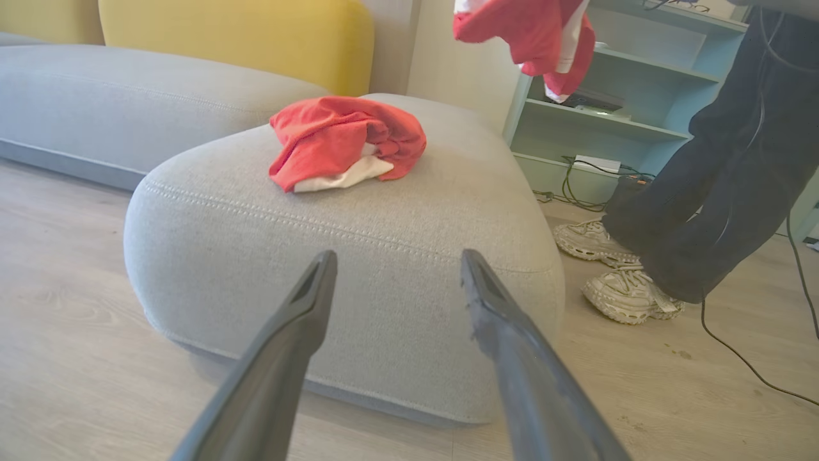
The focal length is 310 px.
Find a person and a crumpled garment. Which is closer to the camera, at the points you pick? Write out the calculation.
Person: at (703, 192), depth ≈ 74.4 cm
Crumpled garment: at (338, 137), depth ≈ 35.2 cm
Comparison: 35.2 < 74.4
Answer: crumpled garment
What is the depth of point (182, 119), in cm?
75.0
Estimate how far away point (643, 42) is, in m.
1.361
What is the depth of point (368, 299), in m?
0.343
